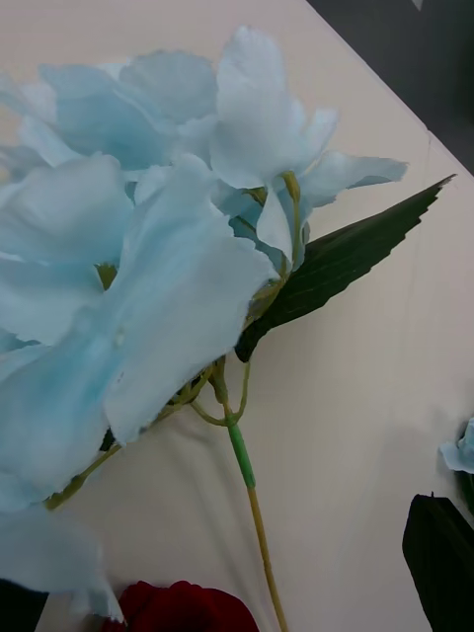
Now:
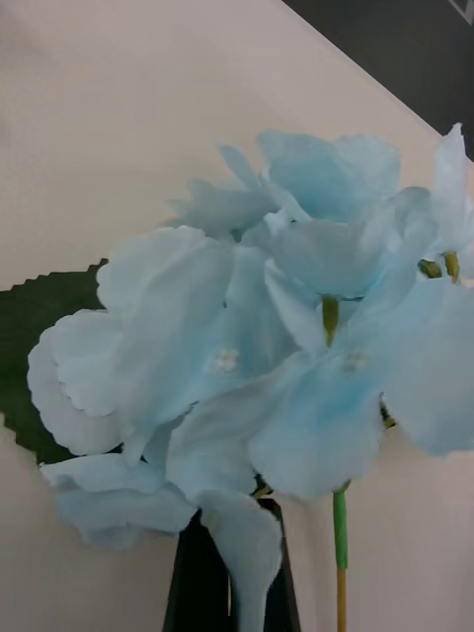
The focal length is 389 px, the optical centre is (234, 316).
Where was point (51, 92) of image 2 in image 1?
out of view
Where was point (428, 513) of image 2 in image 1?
[353, 398]
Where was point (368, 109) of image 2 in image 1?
[308, 36]
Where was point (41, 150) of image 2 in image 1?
out of view
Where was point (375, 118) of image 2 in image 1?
[314, 46]
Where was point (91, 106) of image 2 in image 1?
out of view
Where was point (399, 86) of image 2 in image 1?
[337, 20]
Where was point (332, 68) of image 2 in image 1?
out of view
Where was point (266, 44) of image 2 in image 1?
out of view
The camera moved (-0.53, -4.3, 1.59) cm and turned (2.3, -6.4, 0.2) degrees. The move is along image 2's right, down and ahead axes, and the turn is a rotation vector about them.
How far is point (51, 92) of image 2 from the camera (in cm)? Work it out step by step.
Match in image 1: out of view, so can't triangulate
Depth by eye ≈ 13.7 cm
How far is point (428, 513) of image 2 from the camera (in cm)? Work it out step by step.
Match in image 1: (353, 398)
Lens distortion: small
Corrected for the turn = (353, 398) rotated by (-2.3, 6.4, -0.2) degrees = (404, 418)
Disparity in y = 418 - 513 = -95 px
Pixels from centre = 418 - 316 = 102 px
Depth = (focal length * move down - pixels from centre * move ahead) / disparity = (389 * (-4.3) - 102 * 1.59) / (-95) = (-1672.7 - 162.18) / (-95) = -1834.88 / (-95) = 19.3 cm
